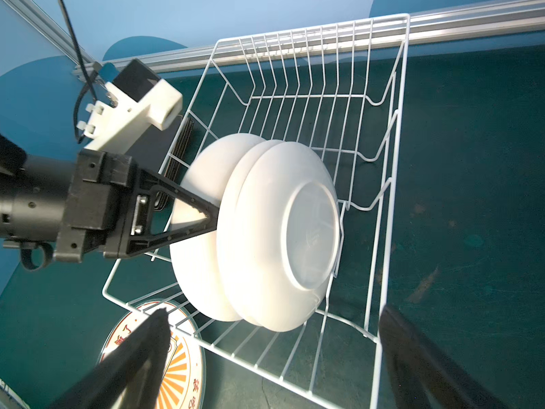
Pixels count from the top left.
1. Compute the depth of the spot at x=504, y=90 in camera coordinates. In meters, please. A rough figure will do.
0.35 meters
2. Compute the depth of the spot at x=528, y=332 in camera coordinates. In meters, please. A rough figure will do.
0.26 meters
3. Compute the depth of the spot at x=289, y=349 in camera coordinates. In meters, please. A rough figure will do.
0.33 meters
